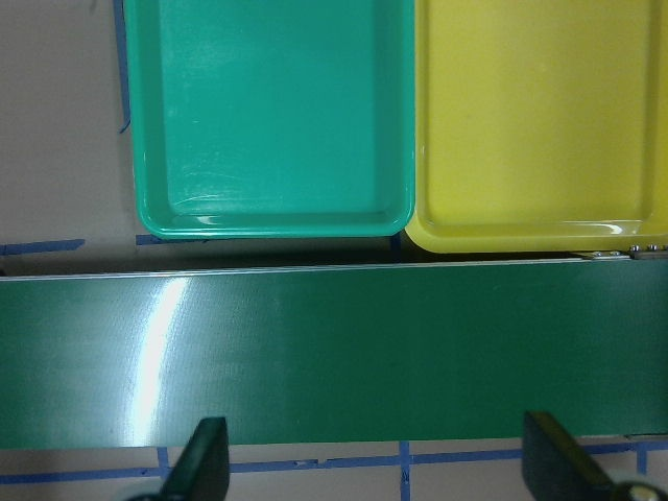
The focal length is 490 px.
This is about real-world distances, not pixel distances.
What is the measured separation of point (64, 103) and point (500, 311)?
0.440 m

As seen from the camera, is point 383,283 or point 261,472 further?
point 261,472

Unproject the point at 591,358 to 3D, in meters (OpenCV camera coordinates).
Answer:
(0.212, 0.090, 0.404)

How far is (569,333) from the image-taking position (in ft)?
1.319

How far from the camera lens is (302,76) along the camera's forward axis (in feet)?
1.470

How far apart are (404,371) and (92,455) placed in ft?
1.104

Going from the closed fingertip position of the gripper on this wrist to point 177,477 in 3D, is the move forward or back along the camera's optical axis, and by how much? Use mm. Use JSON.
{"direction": "back", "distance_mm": 48}

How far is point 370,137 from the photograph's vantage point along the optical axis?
45.2 cm

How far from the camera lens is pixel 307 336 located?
406mm

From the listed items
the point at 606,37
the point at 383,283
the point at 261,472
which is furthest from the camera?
the point at 261,472

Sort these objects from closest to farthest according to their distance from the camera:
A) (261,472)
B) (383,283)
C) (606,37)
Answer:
(383,283) < (606,37) < (261,472)

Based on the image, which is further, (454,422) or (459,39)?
(459,39)

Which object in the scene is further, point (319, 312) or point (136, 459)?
point (136, 459)

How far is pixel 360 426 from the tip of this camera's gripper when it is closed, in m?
0.268

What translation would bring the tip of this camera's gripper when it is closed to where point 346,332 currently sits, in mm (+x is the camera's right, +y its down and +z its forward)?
(-4, 11, 245)

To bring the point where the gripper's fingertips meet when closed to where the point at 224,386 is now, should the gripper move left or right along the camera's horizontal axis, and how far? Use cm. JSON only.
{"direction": "left", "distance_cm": 10.6}

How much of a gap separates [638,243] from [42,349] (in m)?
0.533

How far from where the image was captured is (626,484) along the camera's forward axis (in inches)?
4.12

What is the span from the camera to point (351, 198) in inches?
18.05

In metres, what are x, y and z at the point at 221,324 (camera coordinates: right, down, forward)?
(-0.096, 0.062, 0.406)

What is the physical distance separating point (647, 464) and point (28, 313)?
60.0 centimetres

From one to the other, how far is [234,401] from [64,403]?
147mm

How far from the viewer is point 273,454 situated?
1.604 ft

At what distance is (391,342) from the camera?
405 millimetres

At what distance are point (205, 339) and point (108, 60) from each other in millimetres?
277

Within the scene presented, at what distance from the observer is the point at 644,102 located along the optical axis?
1.461 feet

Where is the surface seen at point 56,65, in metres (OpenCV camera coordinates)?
(-0.263, -0.175, 0.454)
